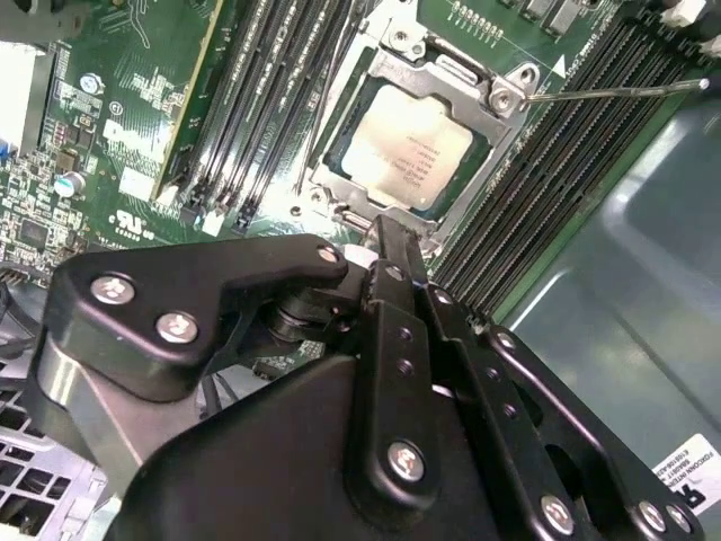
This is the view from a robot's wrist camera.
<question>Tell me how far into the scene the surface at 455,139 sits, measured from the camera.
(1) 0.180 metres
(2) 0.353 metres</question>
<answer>(1) 0.180 metres</answer>
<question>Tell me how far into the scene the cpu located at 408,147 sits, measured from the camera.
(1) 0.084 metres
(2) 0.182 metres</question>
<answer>(2) 0.182 metres</answer>
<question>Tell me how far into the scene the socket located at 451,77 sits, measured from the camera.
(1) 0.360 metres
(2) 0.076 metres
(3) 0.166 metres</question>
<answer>(3) 0.166 metres</answer>
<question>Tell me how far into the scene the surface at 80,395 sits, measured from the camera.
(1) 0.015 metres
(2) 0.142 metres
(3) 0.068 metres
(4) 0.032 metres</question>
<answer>(3) 0.068 metres</answer>
